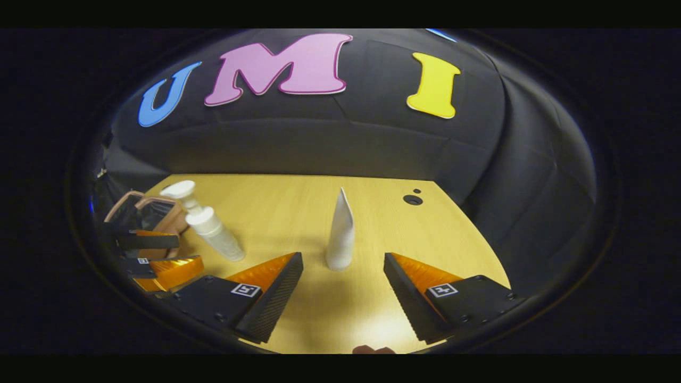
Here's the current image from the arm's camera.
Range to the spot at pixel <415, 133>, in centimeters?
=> The spot at pixel <415, 133> lies at roughly 37.2cm from the camera.
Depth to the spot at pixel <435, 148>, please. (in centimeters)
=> The camera sees the spot at pixel <435, 148> at a depth of 40.2cm.
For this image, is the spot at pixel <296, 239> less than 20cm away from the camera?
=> no
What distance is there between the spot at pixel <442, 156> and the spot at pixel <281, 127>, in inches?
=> The segment joining the spot at pixel <442, 156> and the spot at pixel <281, 127> has a length of 19.5in.
